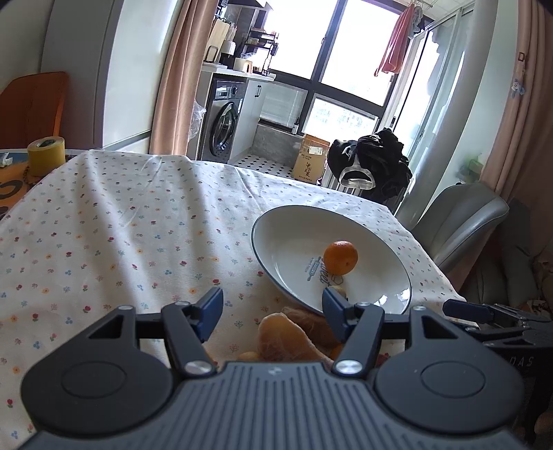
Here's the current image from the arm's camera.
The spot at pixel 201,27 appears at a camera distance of 90 centimetres.
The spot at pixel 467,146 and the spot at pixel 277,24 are 240 centimetres apart.
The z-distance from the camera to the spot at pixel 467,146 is 102 centimetres.
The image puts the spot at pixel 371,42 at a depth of 200 centimetres.
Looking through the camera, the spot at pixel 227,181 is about 46 centimetres away.
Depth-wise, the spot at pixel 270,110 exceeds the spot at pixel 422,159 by 152 centimetres.
